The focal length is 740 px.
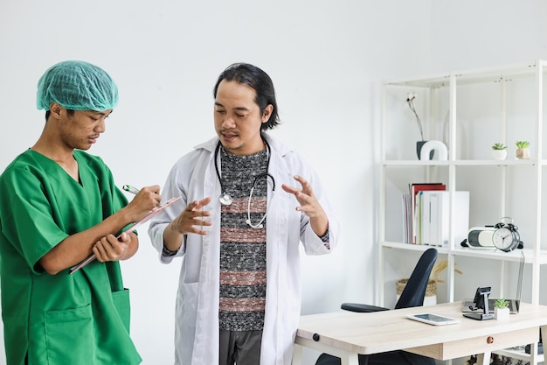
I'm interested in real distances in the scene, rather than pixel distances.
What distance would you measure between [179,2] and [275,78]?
0.64m

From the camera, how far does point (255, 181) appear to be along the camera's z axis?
2.36m

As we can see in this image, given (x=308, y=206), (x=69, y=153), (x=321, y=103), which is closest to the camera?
(x=69, y=153)

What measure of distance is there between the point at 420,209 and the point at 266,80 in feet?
5.97

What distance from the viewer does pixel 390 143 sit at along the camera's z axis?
4.24 meters

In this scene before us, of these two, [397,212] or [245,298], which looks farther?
[397,212]

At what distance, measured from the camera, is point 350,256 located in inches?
161

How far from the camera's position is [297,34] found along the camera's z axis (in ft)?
12.5

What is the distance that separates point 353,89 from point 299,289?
1867 mm

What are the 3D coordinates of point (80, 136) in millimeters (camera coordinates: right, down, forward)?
(-469, -113, 1804)

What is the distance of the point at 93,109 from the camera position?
181 centimetres

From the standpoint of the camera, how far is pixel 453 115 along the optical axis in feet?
12.4

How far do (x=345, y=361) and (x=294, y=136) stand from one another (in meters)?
1.55

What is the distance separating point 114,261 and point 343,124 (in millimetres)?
2308

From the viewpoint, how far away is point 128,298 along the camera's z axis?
6.55 ft

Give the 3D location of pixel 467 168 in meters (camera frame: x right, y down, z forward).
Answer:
(1.09, -0.08, 4.15)

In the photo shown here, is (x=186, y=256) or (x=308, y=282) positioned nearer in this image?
(x=186, y=256)

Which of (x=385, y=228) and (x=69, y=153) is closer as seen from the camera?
(x=69, y=153)

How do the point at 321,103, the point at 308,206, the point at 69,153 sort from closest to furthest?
1. the point at 69,153
2. the point at 308,206
3. the point at 321,103

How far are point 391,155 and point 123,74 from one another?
5.61 ft

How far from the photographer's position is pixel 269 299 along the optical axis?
2.30 m

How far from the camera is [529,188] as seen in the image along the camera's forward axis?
12.5ft

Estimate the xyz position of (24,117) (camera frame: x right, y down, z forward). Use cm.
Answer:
(-99, -26, 296)
